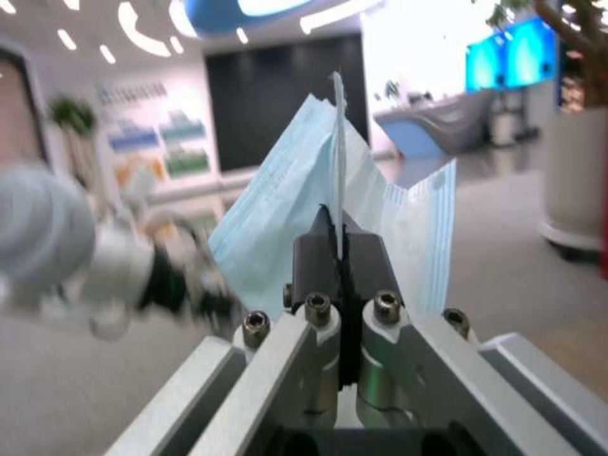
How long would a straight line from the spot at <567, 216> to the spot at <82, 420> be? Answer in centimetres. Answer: Somewhere around 194.9 centimetres.
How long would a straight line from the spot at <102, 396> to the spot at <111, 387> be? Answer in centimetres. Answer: Somewhere around 3.9 centimetres.
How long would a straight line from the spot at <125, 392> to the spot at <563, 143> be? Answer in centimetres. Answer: Somewhere around 184.7 centimetres.
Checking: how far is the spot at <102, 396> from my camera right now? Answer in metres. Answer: Close to 1.037 metres.
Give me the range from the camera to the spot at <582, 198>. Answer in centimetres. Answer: It's 122.3 centimetres away.
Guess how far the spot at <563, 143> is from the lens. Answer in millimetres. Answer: It's about 1237 millimetres away.
